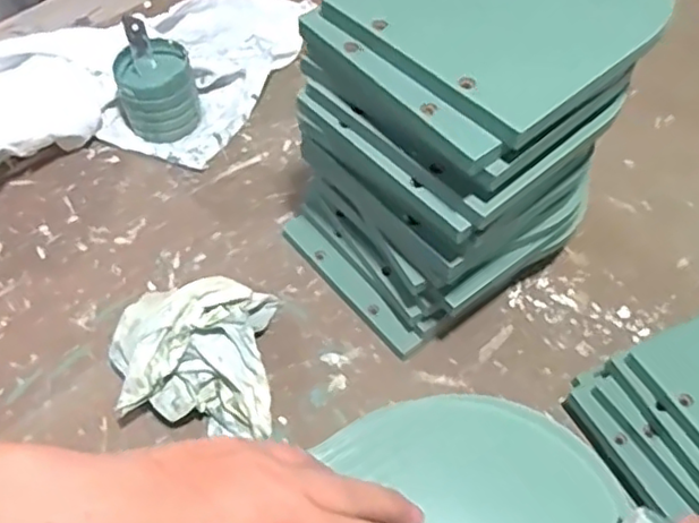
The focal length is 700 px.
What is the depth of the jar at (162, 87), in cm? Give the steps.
Edges: (136, 16), (157, 144)
True size ~ 11.4 cm
Apparent size = sqrt((157 - 136)**2 + (144 - 16)**2) = 130 px
Distance from the camera = focal length * true size / apparent size = 700 * 11.4 / 130 = 61.4 cm
